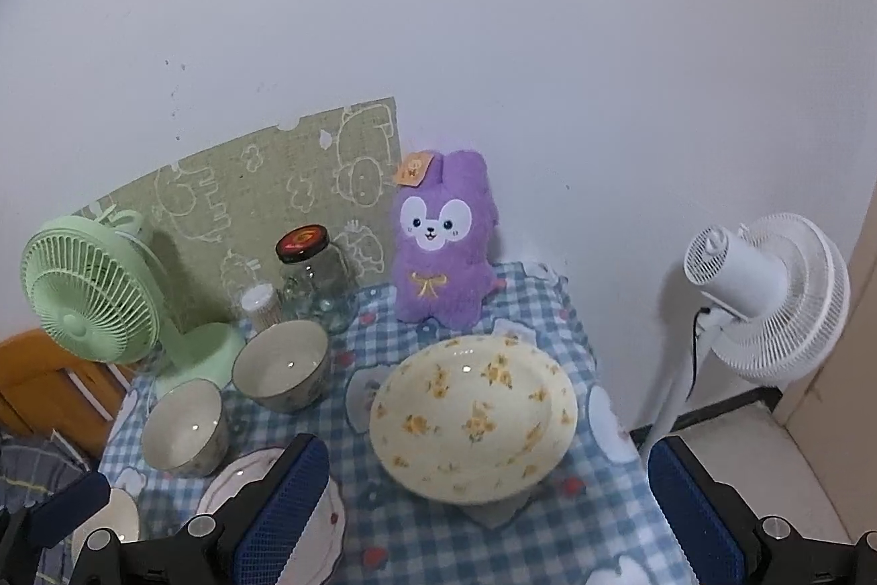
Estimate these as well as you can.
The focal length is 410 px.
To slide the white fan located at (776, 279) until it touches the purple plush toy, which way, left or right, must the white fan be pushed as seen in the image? Left.
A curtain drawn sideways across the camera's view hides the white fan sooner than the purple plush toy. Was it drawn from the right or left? Right.
